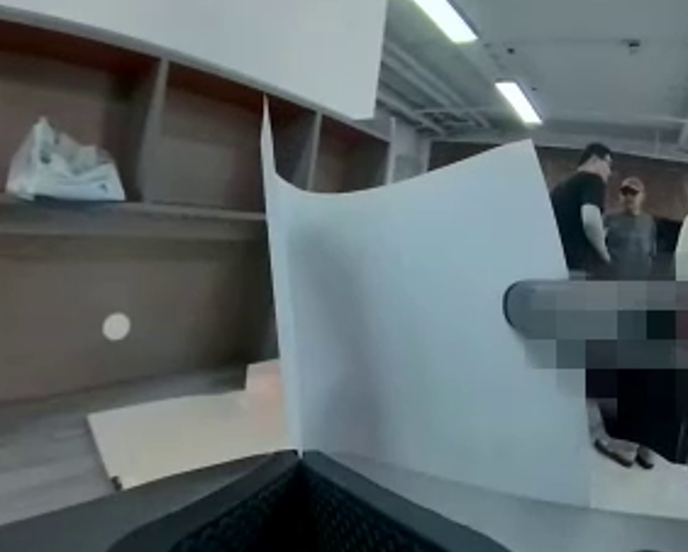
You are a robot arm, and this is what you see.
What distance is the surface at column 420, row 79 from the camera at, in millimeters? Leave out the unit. 4032
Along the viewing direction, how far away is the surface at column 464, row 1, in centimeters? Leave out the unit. 251.1
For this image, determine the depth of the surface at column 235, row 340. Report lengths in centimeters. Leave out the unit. 79.7
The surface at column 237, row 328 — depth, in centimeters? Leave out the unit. 79.6
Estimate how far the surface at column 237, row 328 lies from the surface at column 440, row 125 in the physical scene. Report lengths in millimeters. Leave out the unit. 5247
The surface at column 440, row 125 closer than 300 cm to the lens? no
